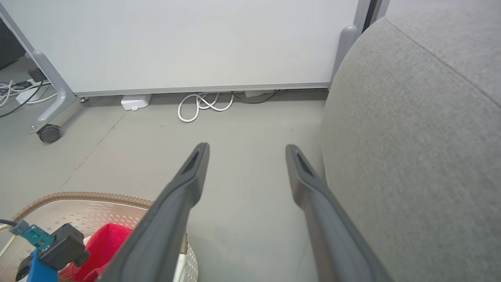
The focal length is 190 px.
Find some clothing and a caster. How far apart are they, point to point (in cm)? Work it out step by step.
Clothing: at (103, 243), depth: about 31.7 cm
Caster: at (49, 133), depth: about 61.1 cm
Offset across the image: about 46.3 cm
Depth offset = 61.1 - 31.7 = 29.4 cm
Straight-line distance = sqrt(offset across the image^2 + depth offset^2) = sqrt(46.3^2 + 29.4^2) = 54.8 cm
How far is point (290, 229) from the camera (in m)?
0.382
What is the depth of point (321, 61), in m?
0.556
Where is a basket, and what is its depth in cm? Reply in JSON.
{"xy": [98, 196], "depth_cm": 28.4}
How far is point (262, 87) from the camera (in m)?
0.631
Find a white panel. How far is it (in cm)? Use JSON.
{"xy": [176, 39], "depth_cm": 53.8}
